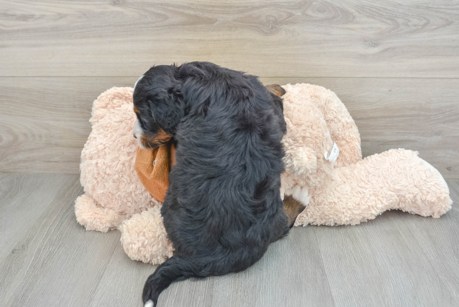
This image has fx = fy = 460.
[request] Let me check the distance from the spot at pixel (358,7) to the plush dog toy @ (302,179).
[reply] 10.8 inches.
[request] Checking: how far is the spot at pixel (373,35) from my camera right now?
[reply] 27.5 inches.
[request] Range to the plush dog toy @ (302,179)?
[reply] 24.5 inches.
[request] The spot at pixel (358,7) is how far from the camera?
[reply] 27.0 inches.
[request] Say the depth of the spot at pixel (189,196).
[reply] 20.9 inches.
[request] How far back from the lens is the spot at pixel (424,126)?
[reply] 29.8 inches.
[request] For the log: distance between the spot at pixel (424,126) and the spot at pixel (373,35)?
[reply] 7.0 inches.
